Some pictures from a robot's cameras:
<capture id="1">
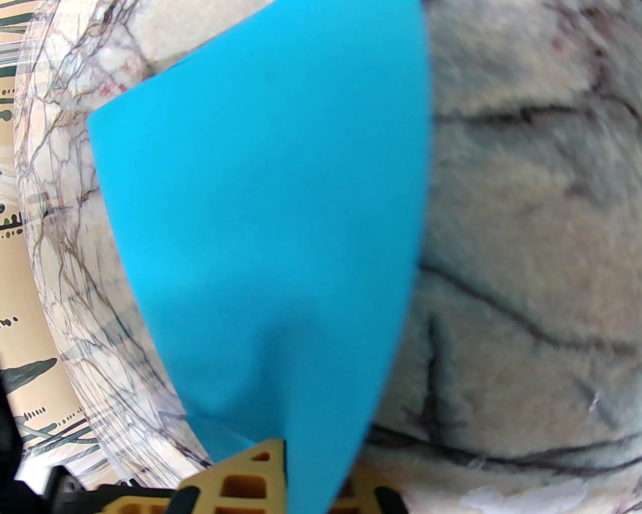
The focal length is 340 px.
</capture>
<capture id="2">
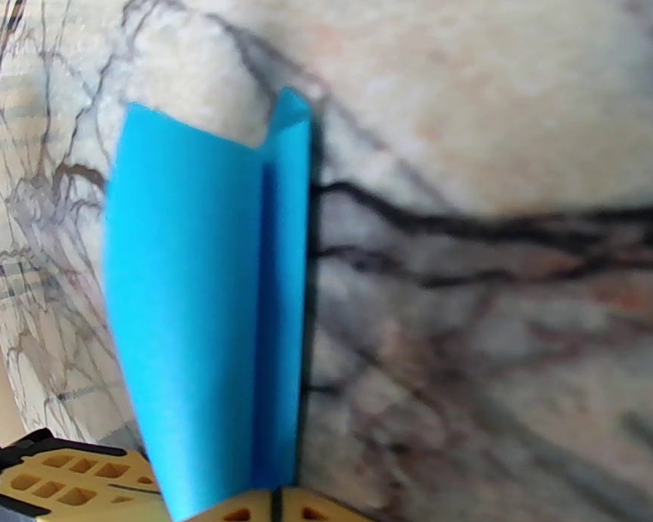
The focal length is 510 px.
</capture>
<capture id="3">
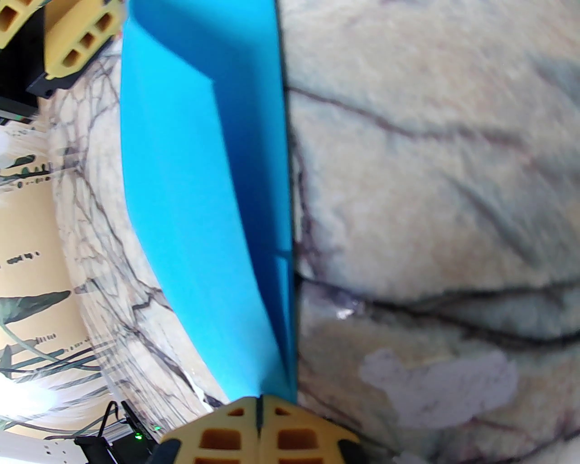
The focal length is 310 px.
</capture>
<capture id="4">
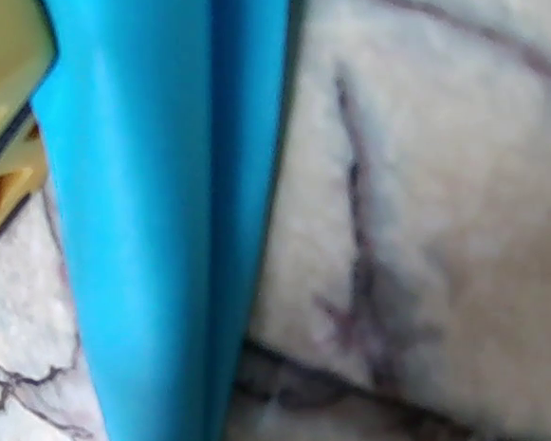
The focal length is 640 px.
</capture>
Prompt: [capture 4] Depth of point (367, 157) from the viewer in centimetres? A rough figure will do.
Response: roughly 6 cm

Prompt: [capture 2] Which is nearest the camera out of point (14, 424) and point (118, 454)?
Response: point (118, 454)

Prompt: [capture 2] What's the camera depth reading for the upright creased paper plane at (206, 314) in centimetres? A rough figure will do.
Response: roughly 8 cm

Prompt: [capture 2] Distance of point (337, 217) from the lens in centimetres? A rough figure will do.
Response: roughly 7 cm

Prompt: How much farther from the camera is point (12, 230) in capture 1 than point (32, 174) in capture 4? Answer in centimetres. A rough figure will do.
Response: 32 cm

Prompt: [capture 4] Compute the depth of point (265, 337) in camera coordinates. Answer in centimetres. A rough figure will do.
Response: roughly 7 cm

